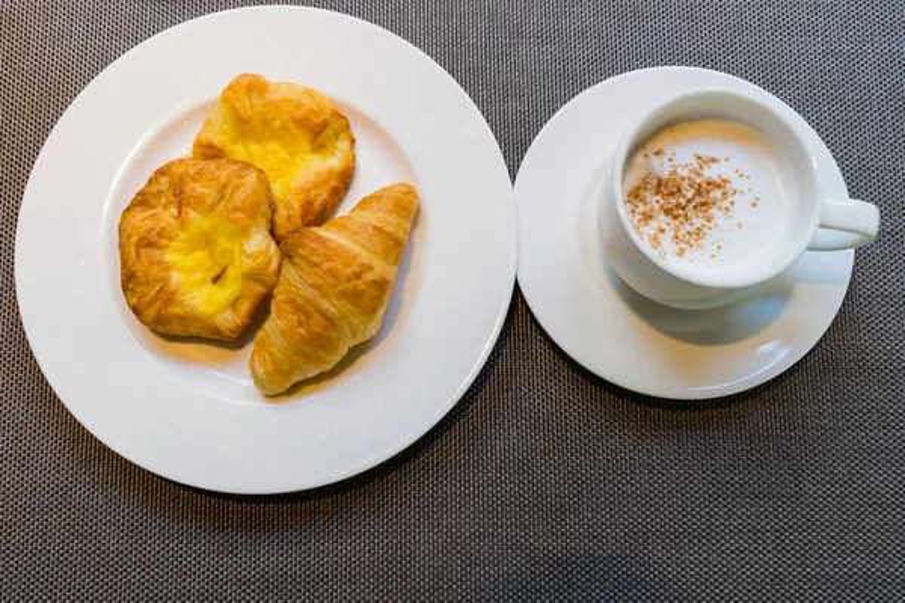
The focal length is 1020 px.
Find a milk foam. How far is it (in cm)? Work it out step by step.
Position in the image: (747, 199)
Edge pixels: (667, 128), (770, 254)
Size in the image = √((770 − 667)² + (254 − 128)²) = 163 px
Actual size ≈ 6.9 cm
Distance = focal length × actual size / size in the image = 1020 × 6.9 / 163 = 43.2 cm
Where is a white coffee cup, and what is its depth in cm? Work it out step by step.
Position in the image: (800, 237)
Edge pixels: (598, 219), (875, 207)
Size in the image = √((875 − 598)² + (219 − 207)²) = 277 px
Actual size ≈ 11.6 cm
Distance = focal length × actual size / size in the image = 1020 × 11.6 / 277 = 42.7 cm
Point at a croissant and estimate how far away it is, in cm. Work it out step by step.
Position in the image: (332, 288)
Edge pixels: (261, 391), (406, 184)
Size in the image = √((406 − 261)² + (391 − 184)²) = 253 px
Actual size ≈ 11.3 cm
Distance = focal length × actual size / size in the image = 1020 × 11.3 / 253 = 45.6 cm
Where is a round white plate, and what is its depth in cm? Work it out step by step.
Position in the image: (616, 306)
Edge pixels: (534, 143), (773, 376)
Size in the image = √((773 − 534)² + (376 − 143)²) = 334 px
Actual size ≈ 15.3 cm
Distance = focal length × actual size / size in the image = 1020 × 15.3 / 334 = 46.7 cm
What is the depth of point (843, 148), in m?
0.516
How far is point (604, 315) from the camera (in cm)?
46.8
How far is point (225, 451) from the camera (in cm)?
46.0
